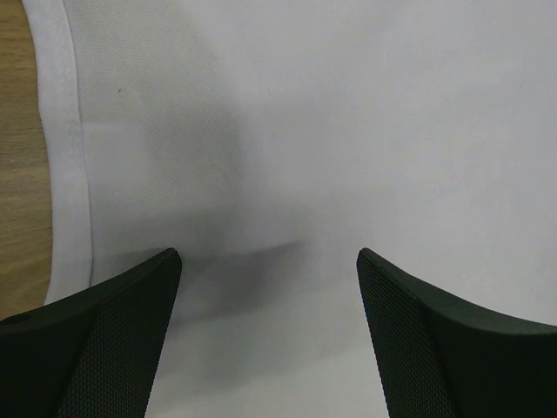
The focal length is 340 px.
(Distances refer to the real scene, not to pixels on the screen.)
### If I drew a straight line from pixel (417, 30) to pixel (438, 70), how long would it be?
1.0 inches

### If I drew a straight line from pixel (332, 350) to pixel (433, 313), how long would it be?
4.8 inches

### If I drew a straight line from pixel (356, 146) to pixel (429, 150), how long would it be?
1.8 inches

